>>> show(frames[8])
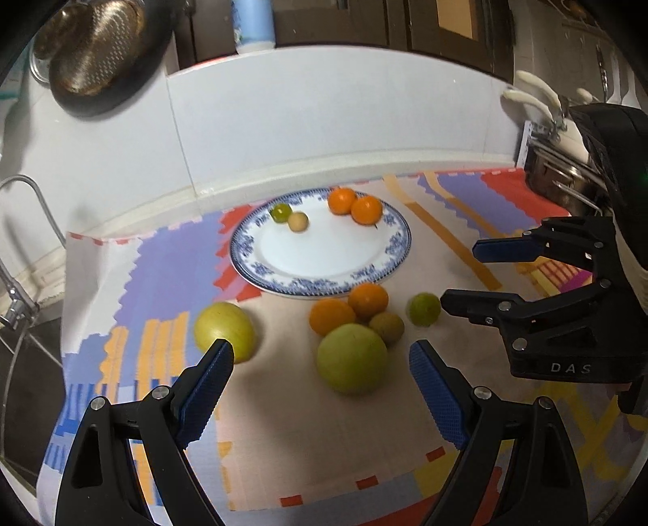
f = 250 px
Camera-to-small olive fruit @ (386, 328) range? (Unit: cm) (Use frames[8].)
18.2 cm

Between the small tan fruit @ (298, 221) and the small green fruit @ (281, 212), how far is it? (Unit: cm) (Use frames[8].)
3.5 cm

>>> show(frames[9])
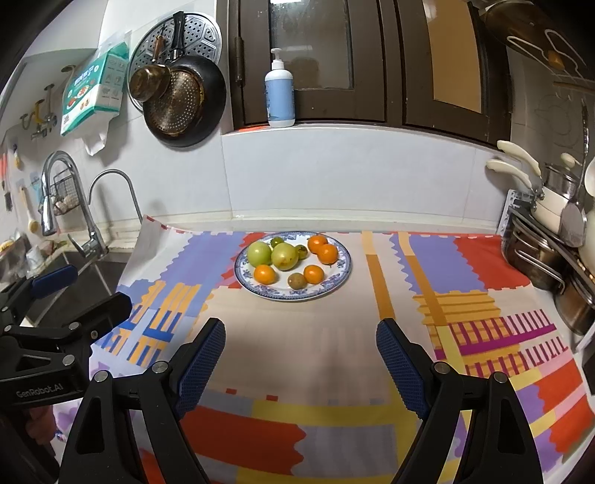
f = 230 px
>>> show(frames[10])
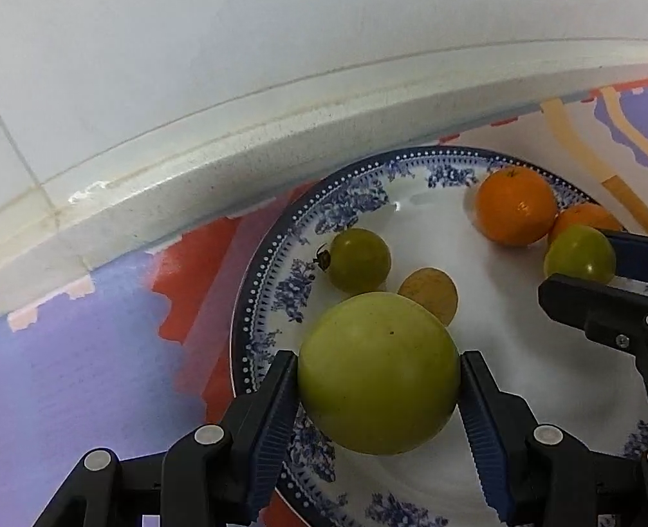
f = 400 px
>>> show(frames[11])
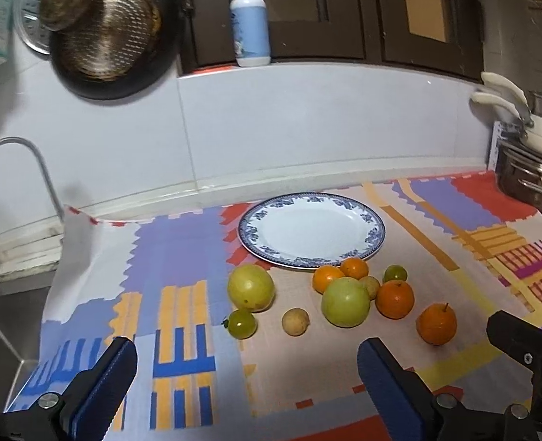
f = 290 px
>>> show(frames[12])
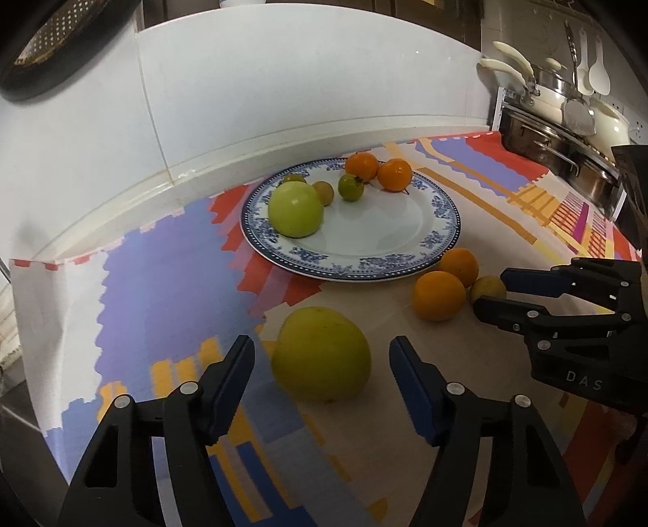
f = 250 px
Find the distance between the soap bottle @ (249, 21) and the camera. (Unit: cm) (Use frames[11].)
40.4 cm

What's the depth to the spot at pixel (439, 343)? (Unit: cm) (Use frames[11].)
23.1 cm

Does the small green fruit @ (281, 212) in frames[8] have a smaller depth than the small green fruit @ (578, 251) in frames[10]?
Nope

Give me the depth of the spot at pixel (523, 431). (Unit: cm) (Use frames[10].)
7.3 cm

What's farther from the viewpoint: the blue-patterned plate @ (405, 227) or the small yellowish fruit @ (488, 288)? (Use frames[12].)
The blue-patterned plate

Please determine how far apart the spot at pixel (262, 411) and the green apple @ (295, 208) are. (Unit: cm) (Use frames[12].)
15.0 cm

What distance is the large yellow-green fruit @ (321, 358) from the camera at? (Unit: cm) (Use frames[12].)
9.8 cm

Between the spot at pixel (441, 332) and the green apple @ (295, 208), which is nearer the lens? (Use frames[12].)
The spot at pixel (441, 332)

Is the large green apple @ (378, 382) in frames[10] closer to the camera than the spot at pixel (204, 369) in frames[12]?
Yep

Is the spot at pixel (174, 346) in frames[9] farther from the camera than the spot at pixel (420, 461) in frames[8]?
Yep

